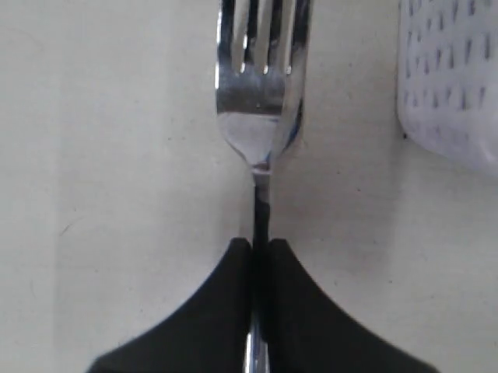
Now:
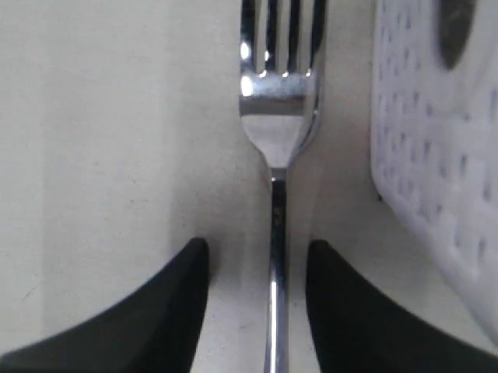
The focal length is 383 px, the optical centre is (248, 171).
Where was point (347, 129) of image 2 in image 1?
[374, 70]
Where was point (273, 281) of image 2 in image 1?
moved
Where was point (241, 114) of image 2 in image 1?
moved
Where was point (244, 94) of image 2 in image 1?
moved
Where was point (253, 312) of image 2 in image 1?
hidden
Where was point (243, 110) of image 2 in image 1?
moved
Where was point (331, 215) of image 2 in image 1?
[356, 155]
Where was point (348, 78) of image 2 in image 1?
[376, 20]
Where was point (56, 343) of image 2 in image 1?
on the gripper
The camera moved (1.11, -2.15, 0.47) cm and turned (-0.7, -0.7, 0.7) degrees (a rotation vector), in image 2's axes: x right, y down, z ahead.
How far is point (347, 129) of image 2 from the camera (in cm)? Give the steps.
In image 1: (374, 70)
Lens distortion: small
With the camera's turn undone = (374, 70) rotated by (0.7, 0.7, -0.7) degrees = (378, 63)
Parallax in y = 63 - 129 = -66 px
Pixels from centre = 63 - 171 = -108 px
Depth = (focal length * move down - pixels from centre * move ahead) / parallax = (383 * (-2.15) - (-108) * 0.47) / (-66) = (-823.45 - (-50.76)) / (-66) = -772.69 / (-66) = 11.7 cm
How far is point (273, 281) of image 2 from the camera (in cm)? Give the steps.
In image 1: it moved, so can't triangulate
Estimated depth: about 12.2 cm
